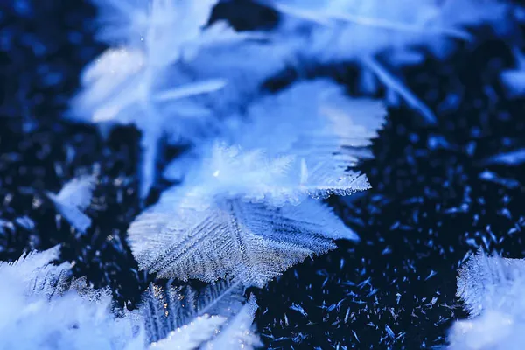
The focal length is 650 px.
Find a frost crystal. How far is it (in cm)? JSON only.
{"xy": [232, 239], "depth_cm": 5.6}
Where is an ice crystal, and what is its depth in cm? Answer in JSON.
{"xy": [75, 200], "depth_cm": 5.5}
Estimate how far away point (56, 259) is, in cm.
5.8
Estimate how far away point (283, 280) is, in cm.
5.9
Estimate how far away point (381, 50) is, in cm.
5.2
